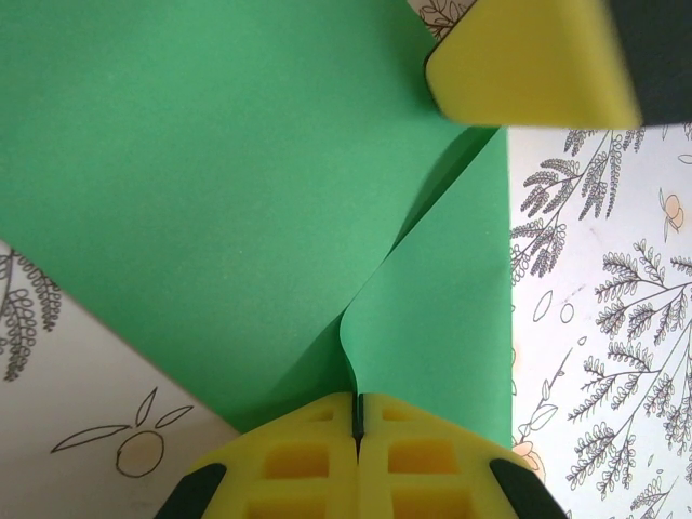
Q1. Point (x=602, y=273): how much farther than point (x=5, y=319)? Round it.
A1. 3 in

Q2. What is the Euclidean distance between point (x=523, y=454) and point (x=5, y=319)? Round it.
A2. 5 in

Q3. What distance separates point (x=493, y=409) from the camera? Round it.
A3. 5 in

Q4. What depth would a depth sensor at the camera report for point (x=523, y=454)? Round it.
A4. 5 in

